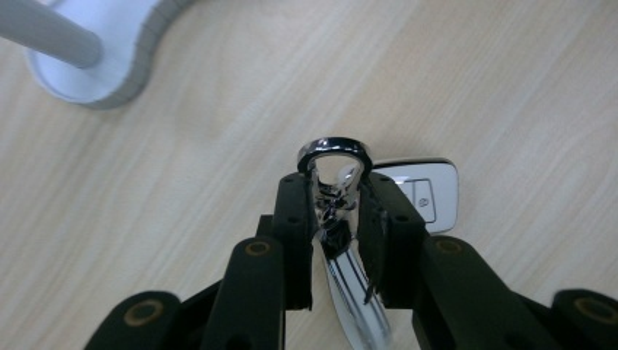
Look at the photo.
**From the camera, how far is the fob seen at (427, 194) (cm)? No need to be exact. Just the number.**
16

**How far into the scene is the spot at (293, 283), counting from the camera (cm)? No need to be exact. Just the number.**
8

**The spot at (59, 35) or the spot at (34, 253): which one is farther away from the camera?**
spot at (34, 253)

